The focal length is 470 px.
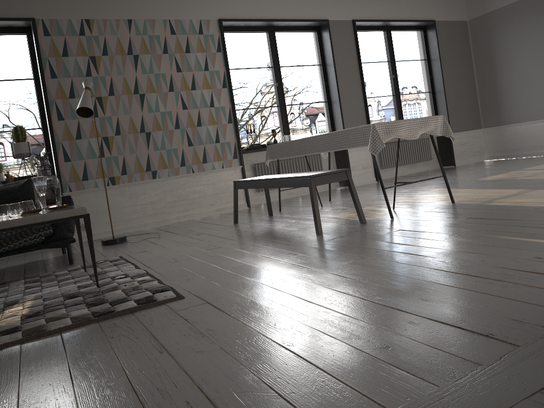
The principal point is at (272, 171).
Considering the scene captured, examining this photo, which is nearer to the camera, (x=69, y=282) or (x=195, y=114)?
(x=69, y=282)

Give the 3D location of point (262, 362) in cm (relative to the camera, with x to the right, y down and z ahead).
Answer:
(-3, 60, 147)

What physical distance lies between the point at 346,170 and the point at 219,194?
2.87 metres

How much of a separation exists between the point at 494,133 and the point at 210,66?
5.44 meters

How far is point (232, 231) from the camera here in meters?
4.48

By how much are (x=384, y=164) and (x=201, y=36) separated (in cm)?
369

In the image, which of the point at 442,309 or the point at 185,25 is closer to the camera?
the point at 442,309

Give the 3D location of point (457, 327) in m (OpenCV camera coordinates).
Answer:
(0.60, 0.50, 1.51)

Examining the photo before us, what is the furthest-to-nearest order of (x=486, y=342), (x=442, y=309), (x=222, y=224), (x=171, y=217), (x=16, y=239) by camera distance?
(x=171, y=217)
(x=222, y=224)
(x=16, y=239)
(x=442, y=309)
(x=486, y=342)

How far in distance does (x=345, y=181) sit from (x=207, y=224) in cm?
289

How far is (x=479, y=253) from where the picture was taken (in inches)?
92.6

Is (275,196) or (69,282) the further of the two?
(275,196)

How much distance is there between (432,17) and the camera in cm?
833

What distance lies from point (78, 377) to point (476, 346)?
1263 millimetres

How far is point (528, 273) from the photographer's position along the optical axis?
193cm

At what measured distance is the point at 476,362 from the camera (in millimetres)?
1264

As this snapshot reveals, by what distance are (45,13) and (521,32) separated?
7.24 meters

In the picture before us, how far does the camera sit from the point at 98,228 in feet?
18.4

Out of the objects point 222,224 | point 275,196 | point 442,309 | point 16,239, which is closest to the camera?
point 442,309

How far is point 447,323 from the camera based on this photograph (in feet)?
5.08

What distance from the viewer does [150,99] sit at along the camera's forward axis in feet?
19.6

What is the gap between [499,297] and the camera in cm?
172

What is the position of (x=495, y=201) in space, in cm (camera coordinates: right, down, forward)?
(185, 24, 390)
